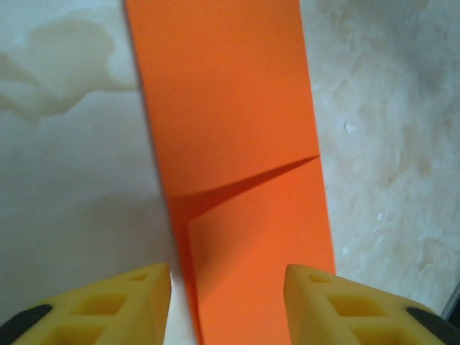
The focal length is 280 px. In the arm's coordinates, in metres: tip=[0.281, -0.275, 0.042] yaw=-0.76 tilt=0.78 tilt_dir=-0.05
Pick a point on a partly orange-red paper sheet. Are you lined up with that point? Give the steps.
Partly orange-red paper sheet: at (223, 62)
Spot straight below the gripper: (188, 260)
Gap right in the picture ≈ 0.015 m
Gap up in the picture ≈ 0.083 m
Picture right, in the arm's axes = (cos(yaw), sin(yaw)) = (cos(-0.76), sin(-0.76)) = (0.725, -0.689)
Picture up, in the arm's axes = (-sin(yaw), cos(yaw)) = (0.689, 0.725)
Move = gap right × picture right + gap up × picture up = 0.015 × (0.725, -0.689) + 0.083 × (0.689, 0.725) = (0.068, 0.050) m
Goal = tip + move = (0.281, -0.275) + (0.068, 0.050) = (0.349, -0.225) m
Length of the move = √(0.068² + 0.050²) = 0.084 m
Lined up (within 0.02 m)? 0.084 ≥ 0.02, so no
